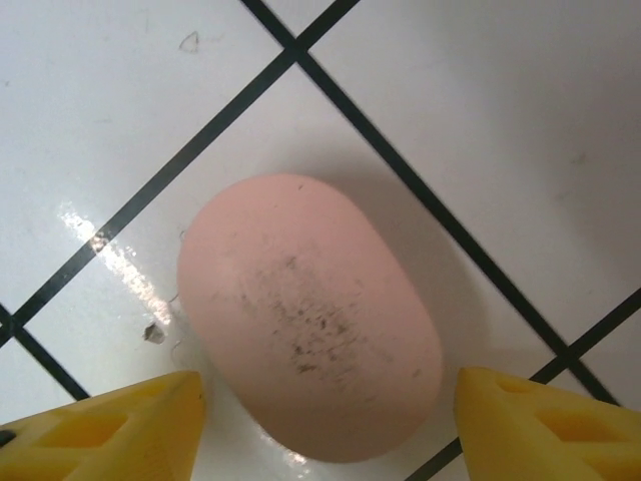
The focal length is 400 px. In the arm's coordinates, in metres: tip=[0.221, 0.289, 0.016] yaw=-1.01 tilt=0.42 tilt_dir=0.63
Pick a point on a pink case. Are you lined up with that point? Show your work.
Pink case: pixel (311, 316)
Going straight down, the gripper lands at: (328, 390)
Offset right in the image ~ -0.002 m
Offset up in the image ~ 0.023 m
Image right, in the arm's axes = (cos(yaw), sin(yaw)) = (cos(-1.01), sin(-1.01)) = (0.532, -0.847)
Image up, in the arm's axes = (-sin(yaw), cos(yaw)) = (0.847, 0.532)
Move = offset right * image right + offset up * image up = -0.002 * (0.532, -0.847) + 0.023 * (0.847, 0.532) = (0.018, 0.014) m
New position = tip + move = (0.221, 0.289) + (0.018, 0.014) = (0.239, 0.303) m
Distance to move = sqrt(0.018**2 + 0.014**2) = 0.023 m
Lined up (within 0.02 m)? 0.023 >= 0.02, so no
